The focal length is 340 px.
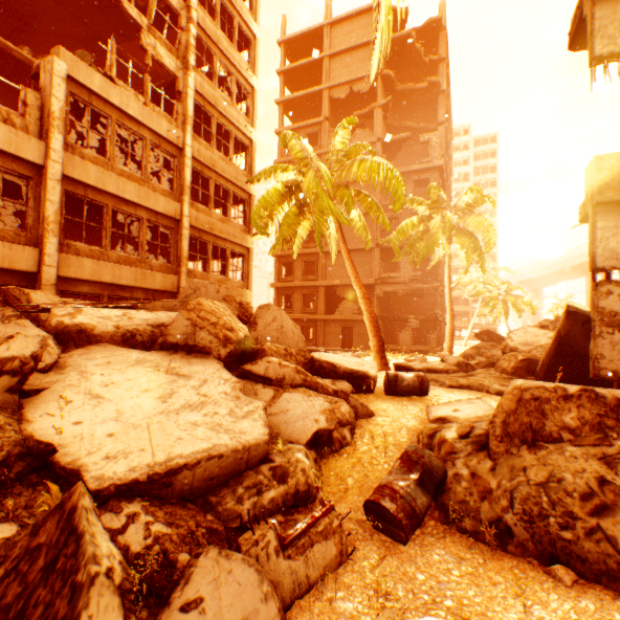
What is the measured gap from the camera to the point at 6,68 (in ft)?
45.6

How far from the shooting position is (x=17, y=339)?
13.0ft

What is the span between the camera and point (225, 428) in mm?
4030

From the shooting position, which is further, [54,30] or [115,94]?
[54,30]

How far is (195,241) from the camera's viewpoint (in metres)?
18.4

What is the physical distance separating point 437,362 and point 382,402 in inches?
153

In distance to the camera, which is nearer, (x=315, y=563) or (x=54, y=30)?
(x=315, y=563)

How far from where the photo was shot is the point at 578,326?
19.8 feet

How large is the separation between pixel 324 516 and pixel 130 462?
1990 mm

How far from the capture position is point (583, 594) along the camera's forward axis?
2627mm

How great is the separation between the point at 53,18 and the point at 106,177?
10884 millimetres

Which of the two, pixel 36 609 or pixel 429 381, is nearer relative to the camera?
pixel 36 609

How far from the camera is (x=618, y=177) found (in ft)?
15.0

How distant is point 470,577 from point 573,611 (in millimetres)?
724

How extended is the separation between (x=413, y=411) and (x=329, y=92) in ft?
112

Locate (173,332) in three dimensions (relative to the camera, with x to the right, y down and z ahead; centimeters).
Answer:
(-261, 43, 638)

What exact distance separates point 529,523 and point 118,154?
18117 mm

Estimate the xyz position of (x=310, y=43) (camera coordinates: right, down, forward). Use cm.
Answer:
(6, -2694, 3443)

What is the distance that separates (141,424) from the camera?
3.92 meters

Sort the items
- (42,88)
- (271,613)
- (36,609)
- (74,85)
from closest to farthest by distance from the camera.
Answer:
1. (36,609)
2. (271,613)
3. (42,88)
4. (74,85)

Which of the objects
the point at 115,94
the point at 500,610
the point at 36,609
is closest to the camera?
the point at 36,609

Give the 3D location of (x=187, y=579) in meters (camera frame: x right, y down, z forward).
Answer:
(-0.86, 1.91, 2.33)

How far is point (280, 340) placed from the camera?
10.5m
